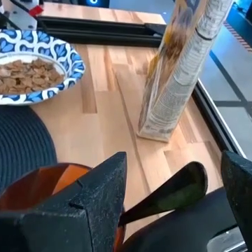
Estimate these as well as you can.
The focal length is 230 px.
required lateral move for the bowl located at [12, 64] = left
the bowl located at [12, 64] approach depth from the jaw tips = 0.294 m
